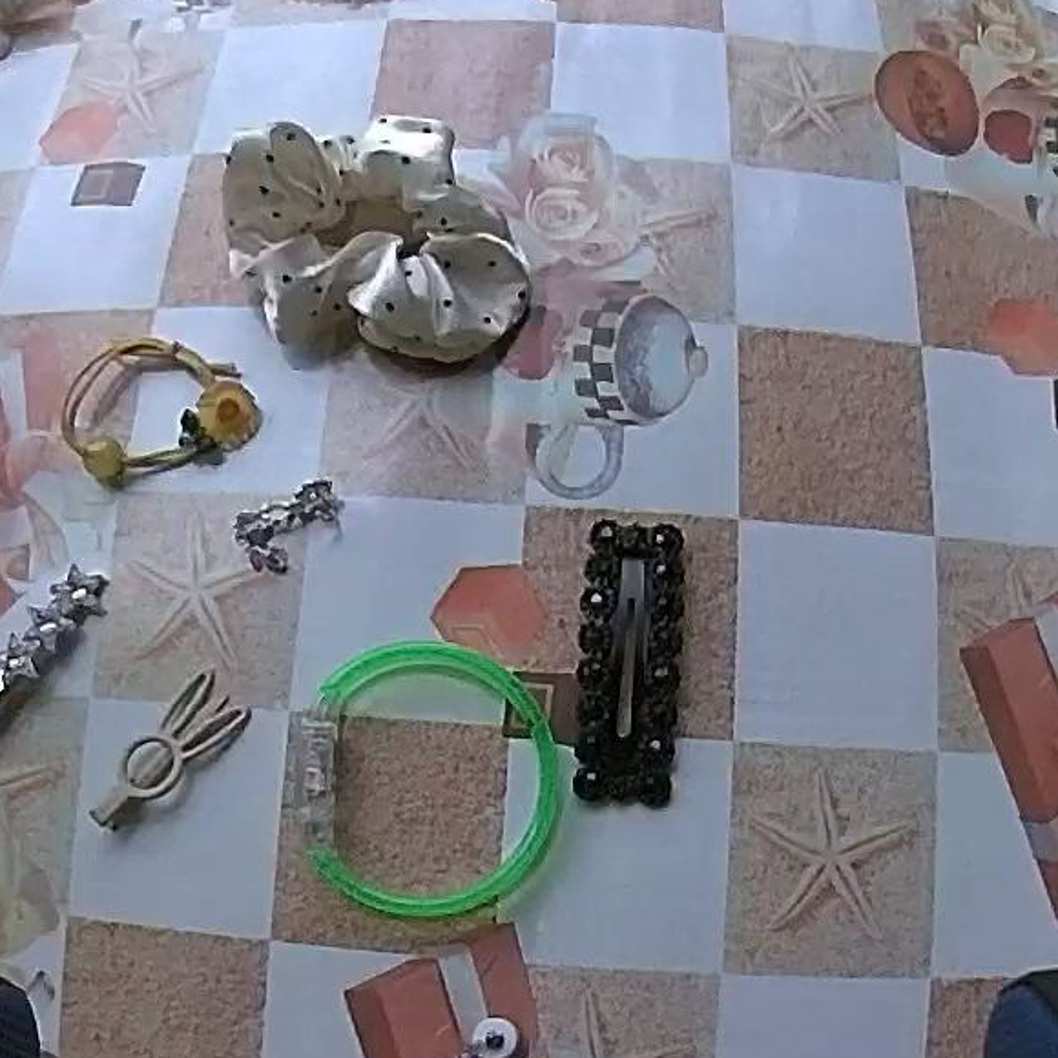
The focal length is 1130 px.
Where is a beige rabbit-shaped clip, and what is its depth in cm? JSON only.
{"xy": [196, 725], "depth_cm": 32.0}
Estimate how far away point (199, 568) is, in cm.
33.2
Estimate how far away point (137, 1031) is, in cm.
30.4
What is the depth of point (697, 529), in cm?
33.0
